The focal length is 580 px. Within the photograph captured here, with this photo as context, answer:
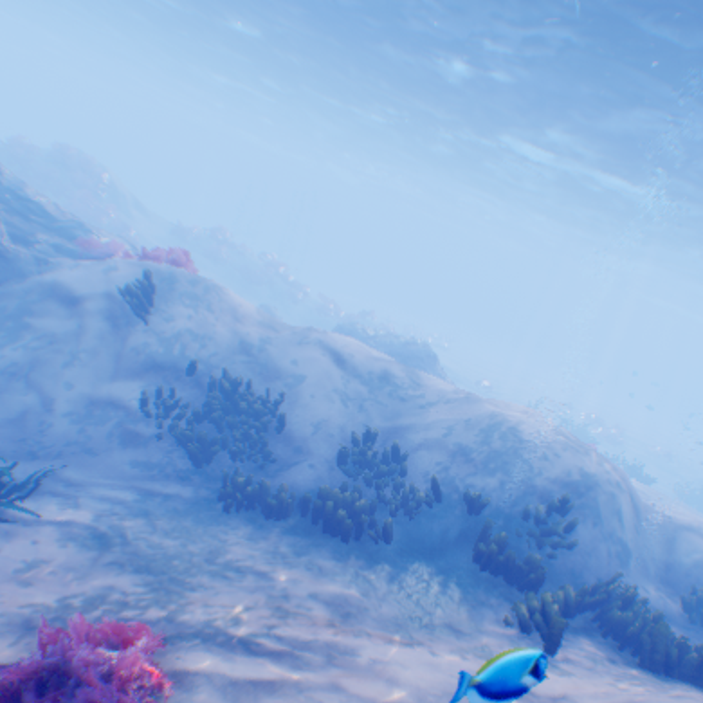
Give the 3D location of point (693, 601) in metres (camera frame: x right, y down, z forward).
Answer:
(6.19, 4.50, 9.26)

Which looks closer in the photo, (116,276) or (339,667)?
(339,667)

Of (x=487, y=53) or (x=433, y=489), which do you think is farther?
(x=487, y=53)

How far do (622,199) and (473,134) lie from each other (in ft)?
29.3

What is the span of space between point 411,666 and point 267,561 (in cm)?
293

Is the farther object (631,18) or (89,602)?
(631,18)

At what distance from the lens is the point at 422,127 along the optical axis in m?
35.3

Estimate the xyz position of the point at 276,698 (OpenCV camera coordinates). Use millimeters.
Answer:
(-690, 3228, 5037)

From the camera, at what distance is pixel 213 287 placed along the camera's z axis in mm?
14016

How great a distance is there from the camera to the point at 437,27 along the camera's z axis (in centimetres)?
2091

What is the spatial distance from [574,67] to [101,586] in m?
19.6

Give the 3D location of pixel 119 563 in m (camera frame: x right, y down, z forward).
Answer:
(-3.07, 2.89, 7.80)

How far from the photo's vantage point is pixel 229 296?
14.2 metres

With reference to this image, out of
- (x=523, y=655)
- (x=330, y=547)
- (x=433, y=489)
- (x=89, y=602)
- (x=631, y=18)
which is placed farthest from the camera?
(x=631, y=18)

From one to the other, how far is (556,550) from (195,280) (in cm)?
972

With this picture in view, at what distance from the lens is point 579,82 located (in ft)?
65.3

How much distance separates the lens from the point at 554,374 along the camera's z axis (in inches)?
2546

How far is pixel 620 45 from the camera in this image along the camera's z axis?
16487mm

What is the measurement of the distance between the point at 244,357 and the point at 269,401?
1262 millimetres

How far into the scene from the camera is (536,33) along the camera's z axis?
711 inches

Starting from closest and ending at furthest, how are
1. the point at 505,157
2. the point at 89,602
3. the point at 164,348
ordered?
1. the point at 89,602
2. the point at 164,348
3. the point at 505,157

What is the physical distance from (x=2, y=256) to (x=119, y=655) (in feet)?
38.6

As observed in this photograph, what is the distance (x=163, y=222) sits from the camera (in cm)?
3660
